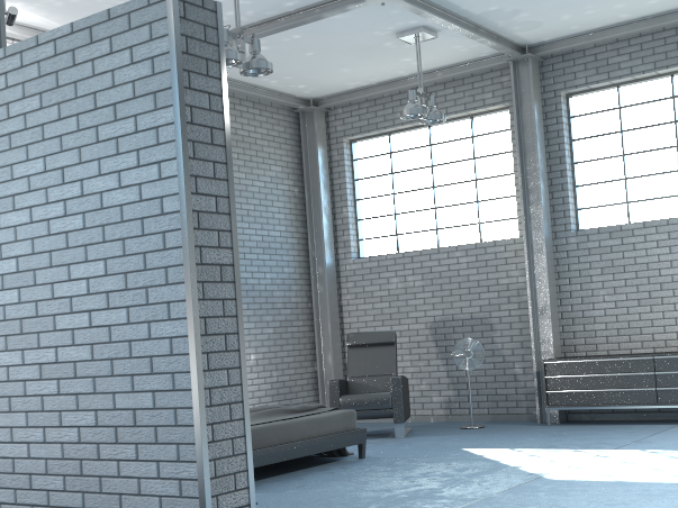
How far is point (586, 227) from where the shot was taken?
35.6 feet

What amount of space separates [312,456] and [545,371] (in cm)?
282

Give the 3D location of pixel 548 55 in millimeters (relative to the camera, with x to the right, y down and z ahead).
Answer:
(2238, -2121, 10949)

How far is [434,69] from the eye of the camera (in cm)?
1144

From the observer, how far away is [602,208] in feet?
35.3

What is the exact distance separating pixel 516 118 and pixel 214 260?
7273mm

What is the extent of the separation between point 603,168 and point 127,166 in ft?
24.8

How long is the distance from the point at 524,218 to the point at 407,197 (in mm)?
1824

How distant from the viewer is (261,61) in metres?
7.67

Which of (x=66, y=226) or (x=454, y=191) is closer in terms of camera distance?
(x=66, y=226)

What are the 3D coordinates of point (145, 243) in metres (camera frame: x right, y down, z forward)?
(-0.80, -0.04, 4.11)

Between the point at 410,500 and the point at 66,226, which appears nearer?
the point at 66,226

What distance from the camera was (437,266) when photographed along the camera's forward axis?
38.1ft

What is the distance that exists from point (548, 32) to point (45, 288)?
286 inches

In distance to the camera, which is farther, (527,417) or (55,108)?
(527,417)

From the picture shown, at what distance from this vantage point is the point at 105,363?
4.22m

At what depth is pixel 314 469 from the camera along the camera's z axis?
797cm

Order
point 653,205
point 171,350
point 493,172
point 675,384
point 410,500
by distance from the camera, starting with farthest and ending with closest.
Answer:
point 493,172 → point 653,205 → point 675,384 → point 410,500 → point 171,350

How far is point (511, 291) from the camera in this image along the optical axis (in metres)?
11.1

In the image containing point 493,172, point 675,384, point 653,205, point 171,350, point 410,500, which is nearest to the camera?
point 171,350

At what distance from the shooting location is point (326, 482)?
7.16 metres

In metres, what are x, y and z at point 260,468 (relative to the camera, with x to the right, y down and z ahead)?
(-0.66, 1.80, 8.27)

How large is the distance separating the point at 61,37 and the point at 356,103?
26.4 ft
